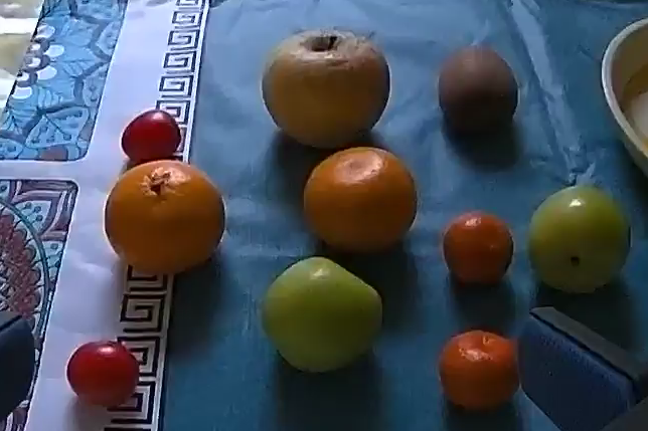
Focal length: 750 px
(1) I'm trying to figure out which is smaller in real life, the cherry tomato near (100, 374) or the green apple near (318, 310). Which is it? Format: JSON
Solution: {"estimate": "cherry tomato"}
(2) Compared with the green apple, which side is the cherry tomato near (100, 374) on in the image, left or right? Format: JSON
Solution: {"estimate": "left"}
